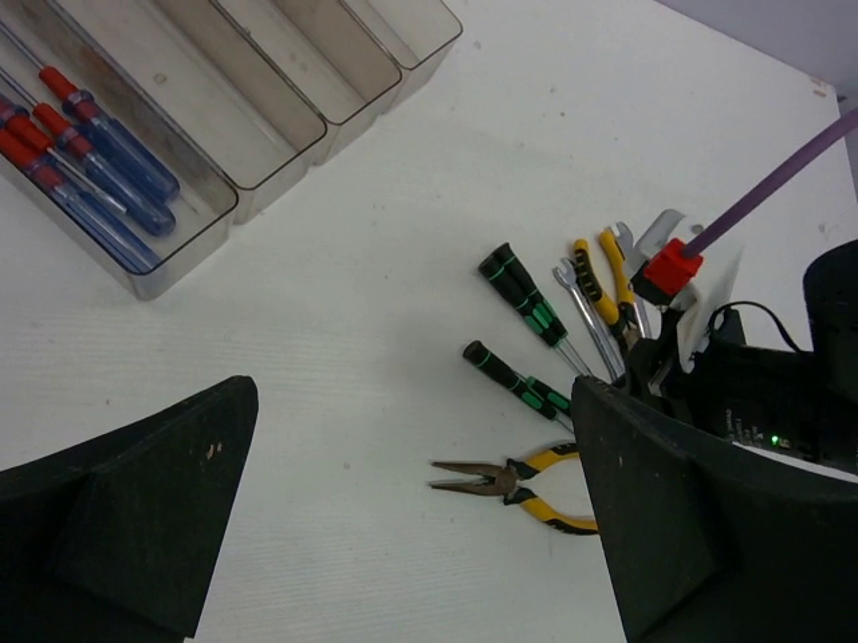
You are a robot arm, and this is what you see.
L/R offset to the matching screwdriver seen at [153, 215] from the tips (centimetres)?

17.0 centimetres to the left

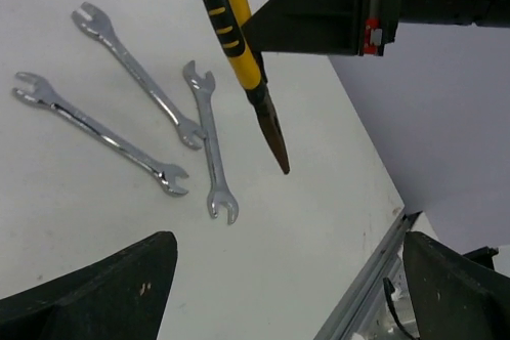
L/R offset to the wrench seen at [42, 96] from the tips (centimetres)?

18.4 centimetres to the left

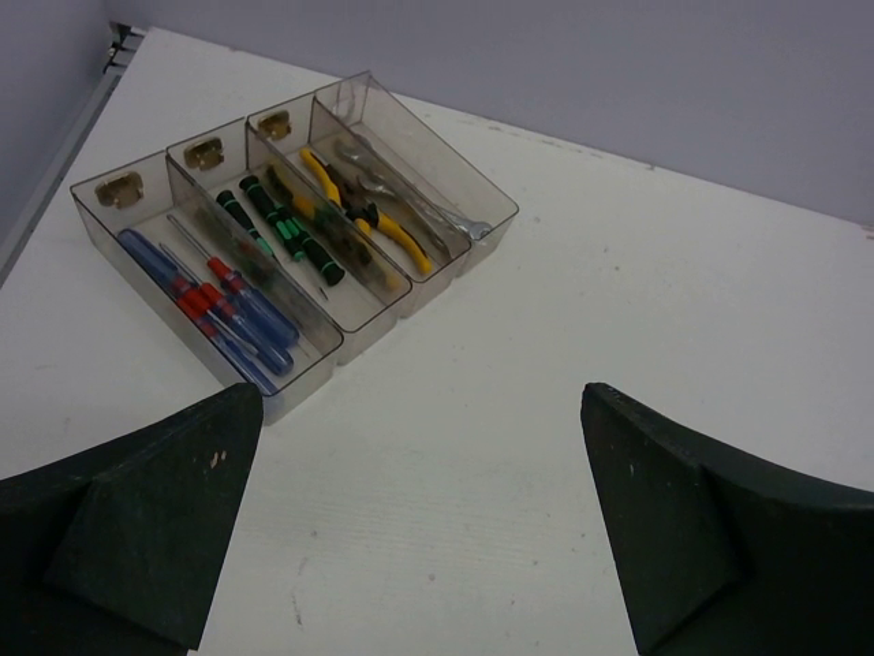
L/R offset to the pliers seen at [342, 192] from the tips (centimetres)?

9.3 centimetres to the left

